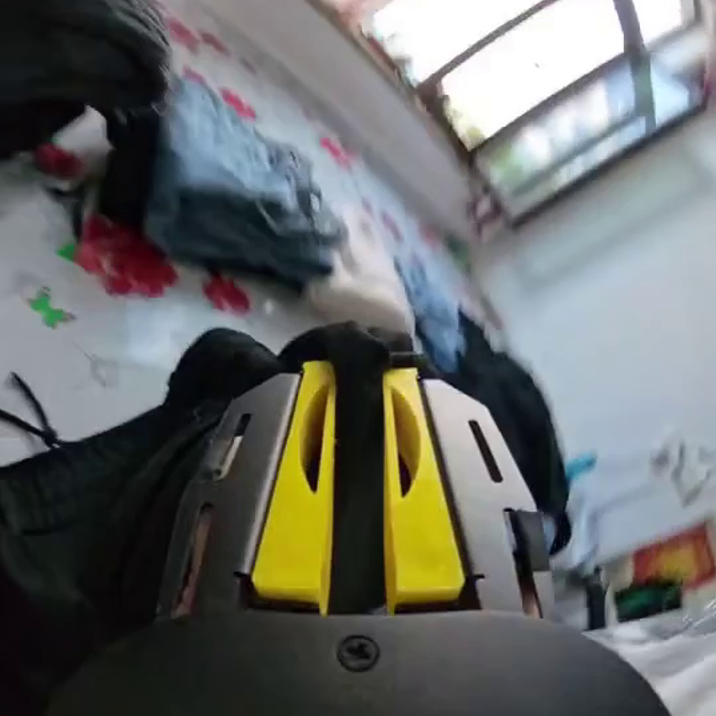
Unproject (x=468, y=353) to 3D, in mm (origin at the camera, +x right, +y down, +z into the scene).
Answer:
(377, -17, 1252)

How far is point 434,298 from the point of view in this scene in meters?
1.448

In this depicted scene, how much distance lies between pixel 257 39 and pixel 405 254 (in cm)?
126.3

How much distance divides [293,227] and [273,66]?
145.7cm

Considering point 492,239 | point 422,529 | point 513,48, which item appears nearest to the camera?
point 422,529

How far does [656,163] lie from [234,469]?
2.995 m

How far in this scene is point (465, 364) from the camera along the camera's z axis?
118.4cm

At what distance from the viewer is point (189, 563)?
0.062 m

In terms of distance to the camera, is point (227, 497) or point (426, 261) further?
point (426, 261)

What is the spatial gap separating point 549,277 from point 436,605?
2.650 metres

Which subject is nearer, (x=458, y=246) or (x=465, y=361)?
(x=465, y=361)

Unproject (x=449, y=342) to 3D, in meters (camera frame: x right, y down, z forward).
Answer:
(0.303, -0.052, 1.222)

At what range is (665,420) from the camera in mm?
1733

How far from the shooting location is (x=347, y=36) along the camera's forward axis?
1.422 metres

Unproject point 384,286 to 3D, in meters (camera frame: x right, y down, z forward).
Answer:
(0.060, -0.166, 0.857)

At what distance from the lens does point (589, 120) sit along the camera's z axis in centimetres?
194.1

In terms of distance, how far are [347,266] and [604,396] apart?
78.35 inches

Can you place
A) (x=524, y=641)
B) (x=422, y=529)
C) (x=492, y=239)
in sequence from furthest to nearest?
(x=492, y=239) > (x=422, y=529) > (x=524, y=641)

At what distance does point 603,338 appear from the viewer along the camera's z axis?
6.716ft

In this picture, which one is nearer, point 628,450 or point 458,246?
point 628,450

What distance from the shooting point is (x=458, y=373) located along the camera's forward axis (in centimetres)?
115.2

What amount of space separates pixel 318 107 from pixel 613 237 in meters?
1.965

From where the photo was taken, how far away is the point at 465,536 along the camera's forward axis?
0.224 feet
